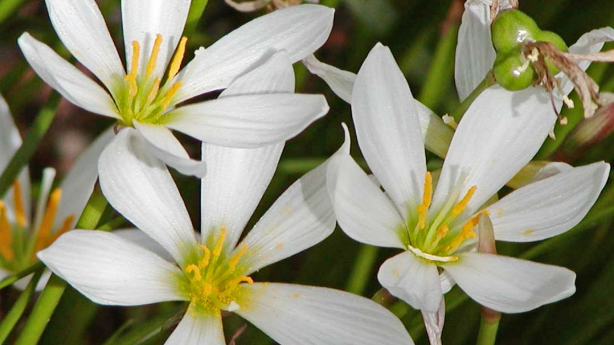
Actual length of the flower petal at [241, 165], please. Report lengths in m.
0.033
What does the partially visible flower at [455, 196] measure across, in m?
0.043
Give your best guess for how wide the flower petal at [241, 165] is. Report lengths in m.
0.012
